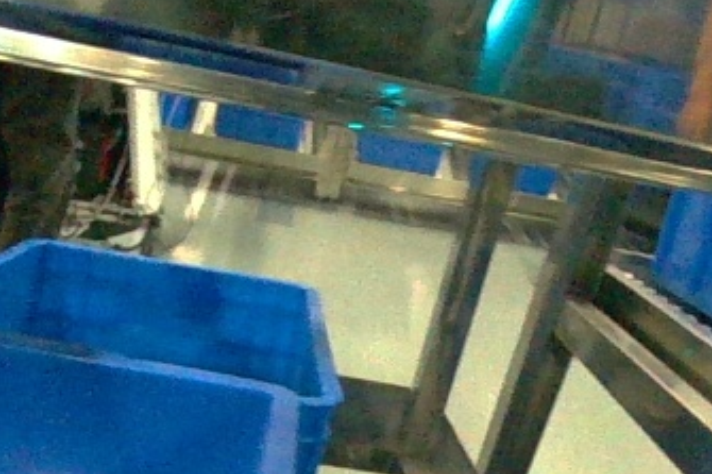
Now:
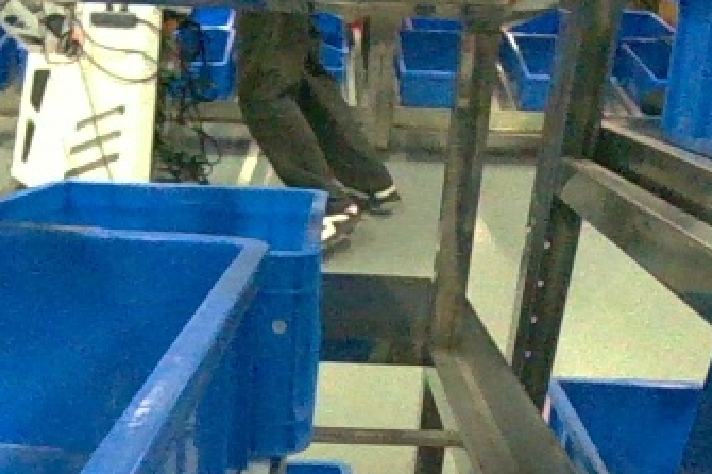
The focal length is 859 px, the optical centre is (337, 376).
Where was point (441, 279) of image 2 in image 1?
[420, 392]
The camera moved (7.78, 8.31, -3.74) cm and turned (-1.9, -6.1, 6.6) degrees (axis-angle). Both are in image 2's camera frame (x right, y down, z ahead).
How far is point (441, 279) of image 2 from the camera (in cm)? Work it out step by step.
In image 1: (420, 392)
Lens distortion: small
Without the rotation = (420, 392) rotated by (1.9, 6.1, -6.6) degrees = (513, 348)
Parallax in x = 513 − 441 = 72 px
Pixels from centre = 513 − 337 = 176 px
Depth = (focal length × move right − pixels from centre × move ahead) / parallax = (859 × 7.78 − 176 × (-3.74)) / 72 = (6683.02 − (-658.24)) / 72 = 7341.26 / 72 = 102.0 cm
